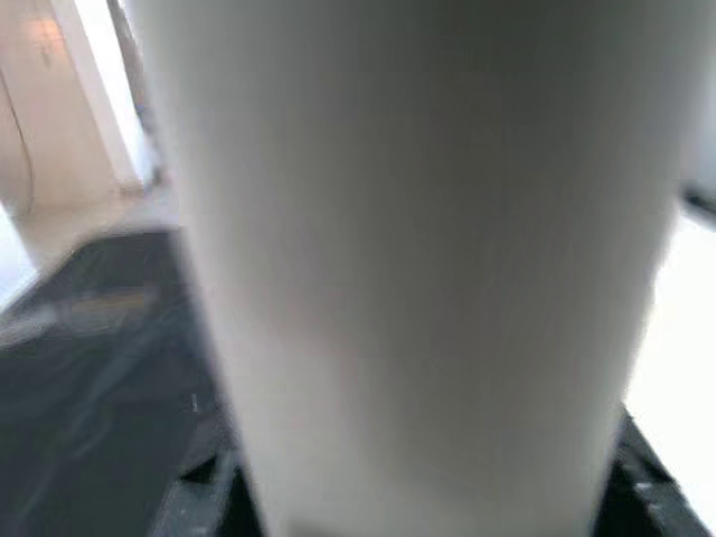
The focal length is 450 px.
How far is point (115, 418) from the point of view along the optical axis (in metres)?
0.291

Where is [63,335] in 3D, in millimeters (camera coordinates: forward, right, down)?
(373, -242, 61)

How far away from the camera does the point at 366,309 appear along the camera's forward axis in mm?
48

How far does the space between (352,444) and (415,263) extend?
26 millimetres

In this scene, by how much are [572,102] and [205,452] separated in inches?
2.55

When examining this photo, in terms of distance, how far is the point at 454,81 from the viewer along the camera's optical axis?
0.040 metres

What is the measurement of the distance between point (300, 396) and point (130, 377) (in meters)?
0.315

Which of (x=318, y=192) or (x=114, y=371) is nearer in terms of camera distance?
(x=318, y=192)

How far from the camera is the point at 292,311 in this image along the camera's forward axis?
0.050 meters

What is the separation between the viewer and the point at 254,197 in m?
0.047

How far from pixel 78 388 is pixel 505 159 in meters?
0.360

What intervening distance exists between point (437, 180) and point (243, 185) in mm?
20

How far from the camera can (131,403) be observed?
11.85 inches

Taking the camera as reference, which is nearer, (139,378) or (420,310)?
(420,310)

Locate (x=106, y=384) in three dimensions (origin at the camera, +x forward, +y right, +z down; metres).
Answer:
(0.319, -0.176, 0.087)

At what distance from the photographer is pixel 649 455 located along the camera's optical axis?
64 mm

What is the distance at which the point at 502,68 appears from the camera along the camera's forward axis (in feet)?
0.129

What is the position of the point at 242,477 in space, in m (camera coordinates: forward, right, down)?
(0.064, -0.016, 0.031)

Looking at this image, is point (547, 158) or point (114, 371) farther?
point (114, 371)

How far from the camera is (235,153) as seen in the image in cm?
4.6

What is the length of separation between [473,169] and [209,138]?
0.027m
